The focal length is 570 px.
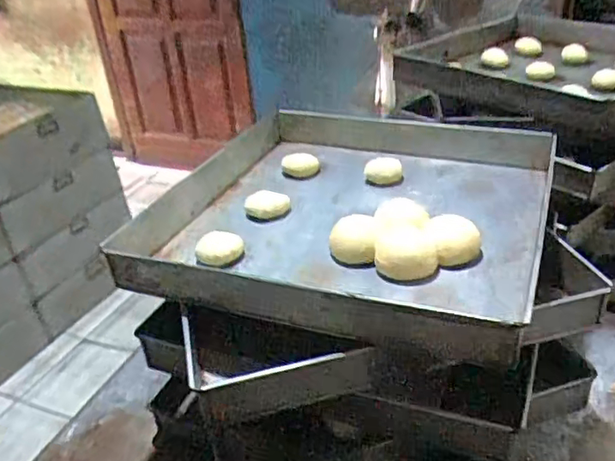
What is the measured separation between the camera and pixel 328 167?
91.7cm

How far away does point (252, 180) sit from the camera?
2.954ft

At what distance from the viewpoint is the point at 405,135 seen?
929 mm

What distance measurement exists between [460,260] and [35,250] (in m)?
1.805

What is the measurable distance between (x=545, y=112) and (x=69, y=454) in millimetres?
872

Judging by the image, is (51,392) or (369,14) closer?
(51,392)

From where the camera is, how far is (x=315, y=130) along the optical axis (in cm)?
97.7

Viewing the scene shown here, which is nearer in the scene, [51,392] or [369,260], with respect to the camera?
[369,260]

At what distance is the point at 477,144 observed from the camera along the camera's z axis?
0.870m

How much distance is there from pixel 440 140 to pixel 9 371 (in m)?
1.703

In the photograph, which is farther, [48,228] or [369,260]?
[48,228]

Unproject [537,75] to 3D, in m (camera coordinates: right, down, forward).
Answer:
(0.445, -0.300, 1.083)

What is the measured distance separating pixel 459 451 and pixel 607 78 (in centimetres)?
73.5

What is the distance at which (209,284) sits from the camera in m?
0.608

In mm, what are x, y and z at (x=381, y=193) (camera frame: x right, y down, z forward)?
(108, -54, 829)

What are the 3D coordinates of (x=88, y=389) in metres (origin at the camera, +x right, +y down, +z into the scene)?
(-0.718, 0.524, 1.940)

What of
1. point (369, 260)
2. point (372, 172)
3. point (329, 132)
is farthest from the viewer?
point (329, 132)

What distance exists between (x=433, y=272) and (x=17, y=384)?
5.702 ft

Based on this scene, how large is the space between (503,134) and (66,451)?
0.765 metres

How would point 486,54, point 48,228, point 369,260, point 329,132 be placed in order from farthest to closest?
point 48,228, point 486,54, point 329,132, point 369,260

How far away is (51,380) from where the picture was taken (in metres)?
1.946

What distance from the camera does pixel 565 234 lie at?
0.990 meters

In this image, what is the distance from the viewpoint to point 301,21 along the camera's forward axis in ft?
8.487
